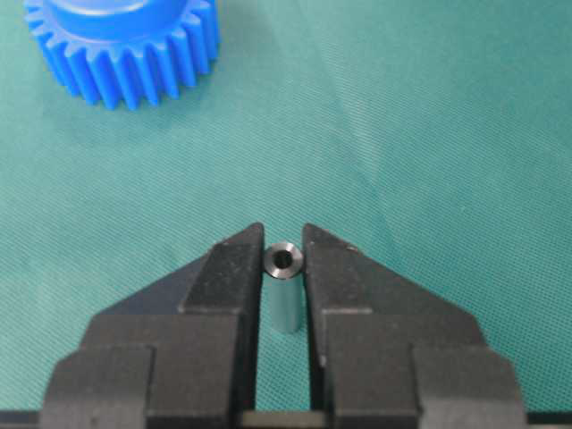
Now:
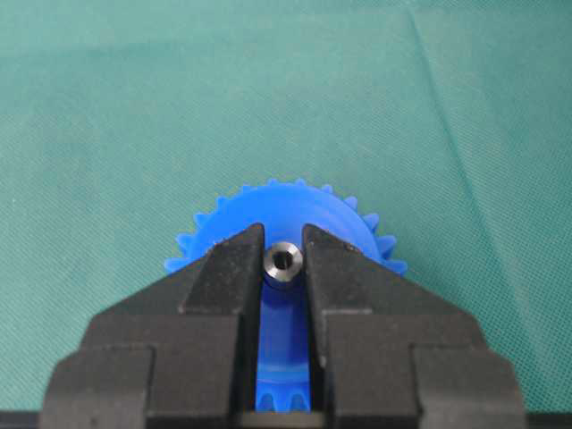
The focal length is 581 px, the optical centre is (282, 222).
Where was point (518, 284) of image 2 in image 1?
[312, 12]
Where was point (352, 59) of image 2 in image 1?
out of view
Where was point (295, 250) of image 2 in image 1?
moved
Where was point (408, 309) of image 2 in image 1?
on the gripper
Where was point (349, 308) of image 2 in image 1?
on the gripper
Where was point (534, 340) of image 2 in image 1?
[321, 42]
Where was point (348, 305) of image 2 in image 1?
on the gripper
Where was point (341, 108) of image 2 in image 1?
out of view
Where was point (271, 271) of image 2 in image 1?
moved
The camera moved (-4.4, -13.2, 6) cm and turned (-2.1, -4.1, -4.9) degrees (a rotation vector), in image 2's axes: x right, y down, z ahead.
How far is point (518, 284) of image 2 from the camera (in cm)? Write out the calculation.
Match in image 1: (312, 12)
Lens distortion: small
With the camera's turn undone = (312, 12) rotated by (2.1, 4.1, 4.9) degrees = (374, -9)
Parallax in y = -9 - 284 = -293 px
Pixels from centre = -9 - 222 = -231 px
Depth = (focal length × move down - pixels from centre × move ahead) / parallax = (581 × (-13.2) - (-231) × 6) / (-293) = (-7669.2 - (-1386)) / (-293) = -6283.2 / (-293) = 21.4 cm
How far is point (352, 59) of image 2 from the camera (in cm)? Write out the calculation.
Match in image 1: out of view, so can't triangulate
Depth by eye ≈ 26.9 cm
